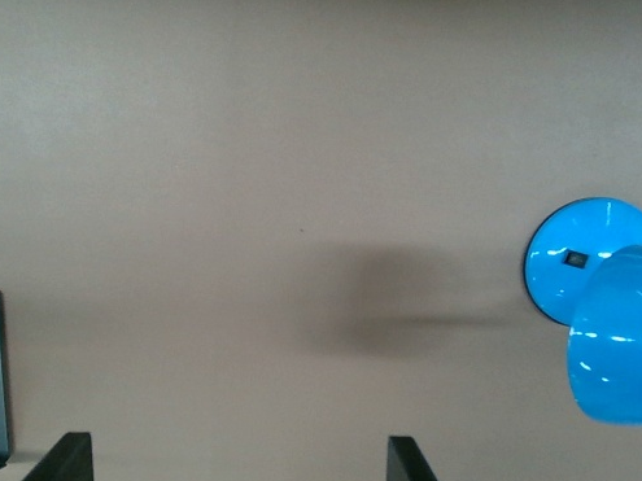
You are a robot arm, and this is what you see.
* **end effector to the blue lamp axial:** 151 millimeters
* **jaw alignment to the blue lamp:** Right by 216 millimeters, up by 33 millimeters
